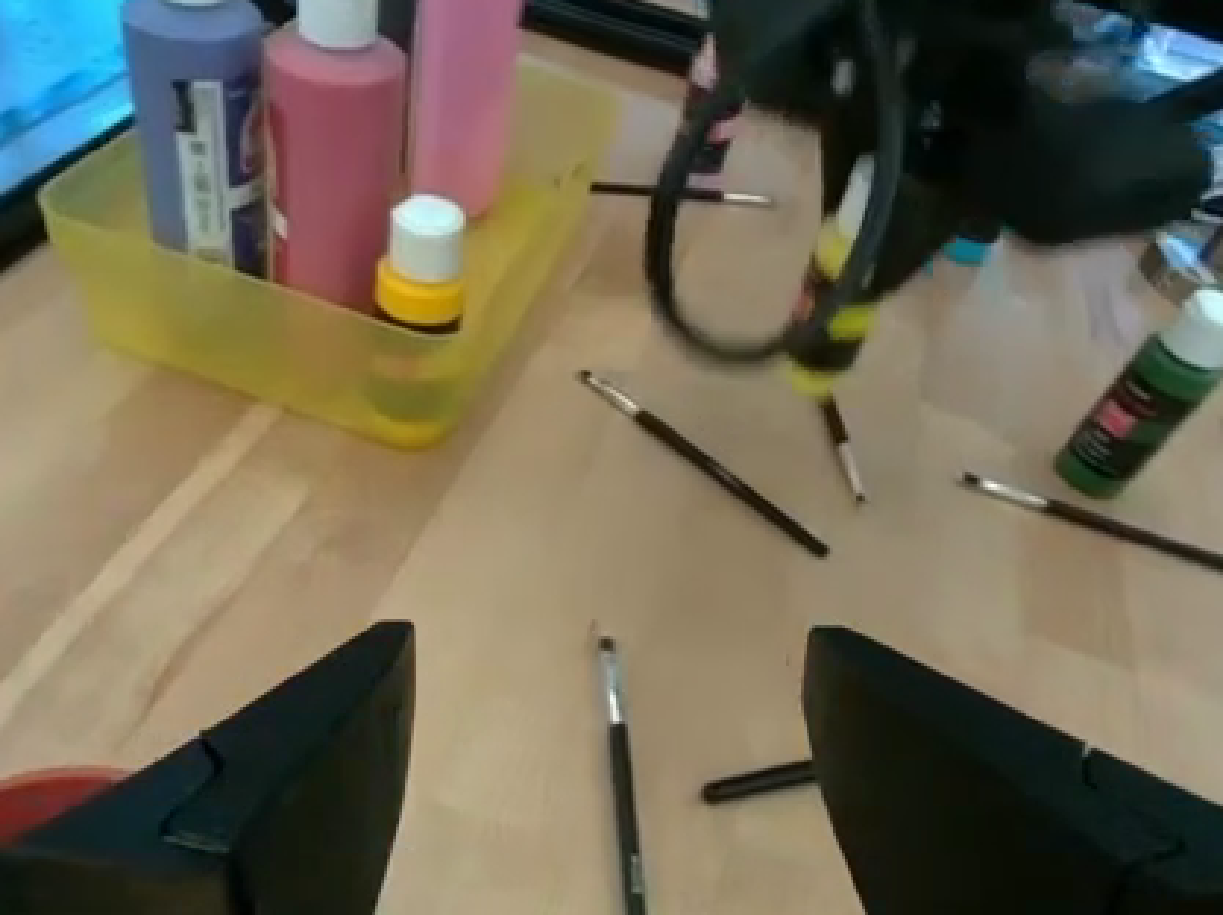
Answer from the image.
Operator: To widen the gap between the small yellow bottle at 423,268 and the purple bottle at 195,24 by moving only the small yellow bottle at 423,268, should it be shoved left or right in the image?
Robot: right
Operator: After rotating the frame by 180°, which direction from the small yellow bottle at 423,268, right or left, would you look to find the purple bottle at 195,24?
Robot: right
